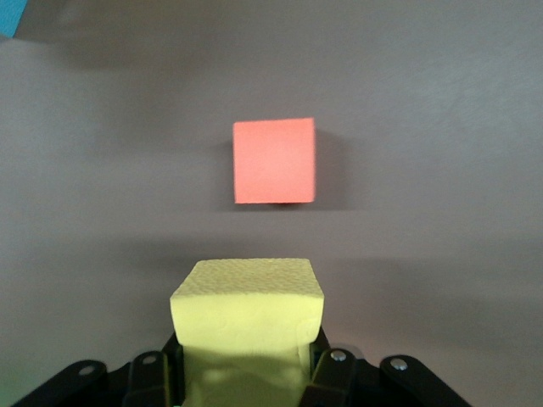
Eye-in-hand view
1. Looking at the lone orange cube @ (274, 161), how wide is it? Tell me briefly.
Looks like 62 millimeters.
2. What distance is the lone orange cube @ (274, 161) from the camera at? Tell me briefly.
246 millimeters from the camera.
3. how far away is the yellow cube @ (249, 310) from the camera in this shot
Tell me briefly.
It's 119 millimeters away.
